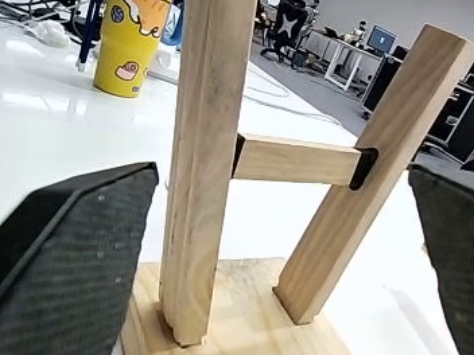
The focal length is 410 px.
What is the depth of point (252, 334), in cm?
25.3
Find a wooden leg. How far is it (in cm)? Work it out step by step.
Position in the image: (438, 61)
Opposite edges: (289, 313), (453, 35)
Apparent span = sqrt((453 - 289)^2 + (313 - 35)^2) = 323 px
Actual span ≈ 21.4 cm
Distance from the camera = focal length * actual span / apparent span = 410 * 21.4 / 323 = 27.2 cm
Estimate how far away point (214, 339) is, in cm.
23.9
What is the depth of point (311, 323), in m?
0.283
